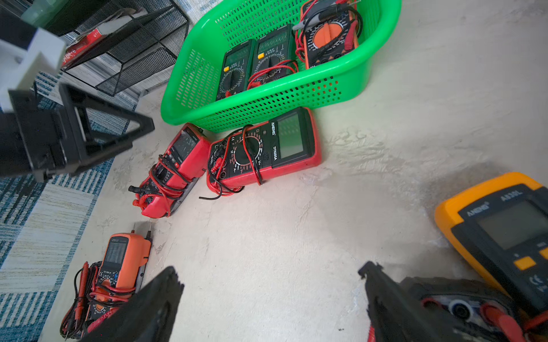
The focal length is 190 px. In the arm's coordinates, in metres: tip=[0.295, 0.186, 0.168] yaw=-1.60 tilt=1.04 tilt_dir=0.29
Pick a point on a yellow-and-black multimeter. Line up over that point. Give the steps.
Yellow-and-black multimeter: pixel (491, 221)
Where the gripper would land: (335, 282)
Gap right in the picture ≈ 0.131 m
Gap up in the picture ≈ 0.039 m
Picture right, in the arm's axes = (cos(yaw), sin(yaw)) = (cos(-1.60), sin(-1.60)) = (-0.029, -1.000)
Picture up, in the arm's axes = (-sin(yaw), cos(yaw)) = (1.000, -0.029)
Move = gap right × picture right + gap up × picture up = 0.131 × (-0.029, -1.000) + 0.039 × (1.000, -0.029) = (0.035, -0.132) m
Target = tip + move = (0.295, 0.186) + (0.035, -0.132) = (0.330, 0.054) m
Distance to move = √(0.035² + (-0.132)²) = 0.137 m
Lined up before the move (within 0.02 m)? 0.137 ≥ 0.02, so no
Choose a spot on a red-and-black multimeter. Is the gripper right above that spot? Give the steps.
Red-and-black multimeter: pixel (282, 141)
Where the gripper would land: (335, 282)
Gap right in the picture ≈ -0.042 m
Gap up in the picture ≈ 0.166 m
Picture right, in the arm's axes = (cos(yaw), sin(yaw)) = (cos(-1.60), sin(-1.60)) = (-0.029, -1.000)
Picture up, in the arm's axes = (-sin(yaw), cos(yaw)) = (1.000, -0.029)
Move = gap right × picture right + gap up × picture up = -0.042 × (-0.029, -1.000) + 0.166 × (1.000, -0.029) = (0.167, 0.037) m
Target = tip + move = (0.295, 0.186) + (0.167, 0.037) = (0.462, 0.223) m
Distance to move = √(0.167² + 0.037²) = 0.171 m
Lined up (within 0.02 m)? 0.171 ≥ 0.02, so no
